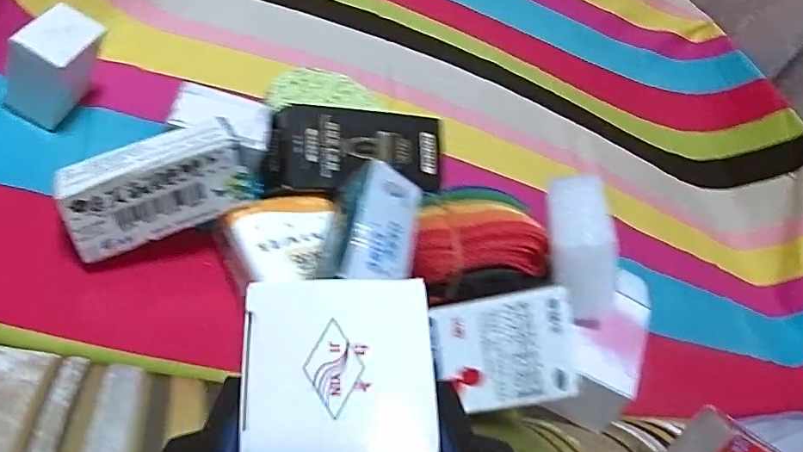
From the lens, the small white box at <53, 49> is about 19.9 cm away.
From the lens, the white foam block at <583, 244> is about 20.2 cm away.
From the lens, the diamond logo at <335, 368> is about 10.3 cm away.
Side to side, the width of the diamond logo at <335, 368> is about 1.2 cm.
